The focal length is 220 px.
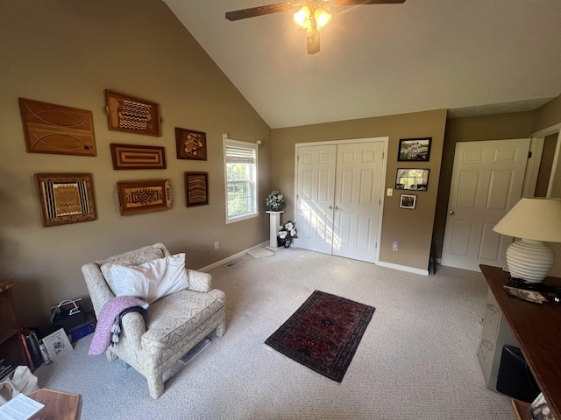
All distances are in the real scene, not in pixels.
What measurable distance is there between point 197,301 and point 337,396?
1266mm

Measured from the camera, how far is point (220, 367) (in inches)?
69.6

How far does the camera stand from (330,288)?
118 inches

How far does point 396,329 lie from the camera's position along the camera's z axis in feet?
7.29

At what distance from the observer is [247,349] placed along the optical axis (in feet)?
6.41

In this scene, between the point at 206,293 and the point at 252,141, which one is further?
the point at 252,141

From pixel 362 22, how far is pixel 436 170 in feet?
6.91

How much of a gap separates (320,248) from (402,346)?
96.3 inches

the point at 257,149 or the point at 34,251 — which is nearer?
the point at 34,251

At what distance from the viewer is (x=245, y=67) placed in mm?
3199

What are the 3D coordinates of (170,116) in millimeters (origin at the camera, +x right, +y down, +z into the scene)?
(-1369, -1162, 2771)

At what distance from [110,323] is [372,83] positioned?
3.73 meters

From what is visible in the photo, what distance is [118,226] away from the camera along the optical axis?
7.89ft

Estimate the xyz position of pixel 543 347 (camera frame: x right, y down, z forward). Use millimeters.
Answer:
(1210, 636, 1026)

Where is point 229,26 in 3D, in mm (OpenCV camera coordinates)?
(-612, -2190, 2656)

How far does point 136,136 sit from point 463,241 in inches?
191

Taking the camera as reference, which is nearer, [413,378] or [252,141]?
[413,378]

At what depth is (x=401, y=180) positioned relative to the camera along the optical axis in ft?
11.2

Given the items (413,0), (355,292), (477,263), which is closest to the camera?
(413,0)

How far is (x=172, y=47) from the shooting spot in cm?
271

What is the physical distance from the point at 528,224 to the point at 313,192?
3.06m

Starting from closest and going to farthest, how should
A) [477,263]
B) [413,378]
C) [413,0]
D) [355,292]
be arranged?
[413,378], [413,0], [355,292], [477,263]

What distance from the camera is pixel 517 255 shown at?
155 cm
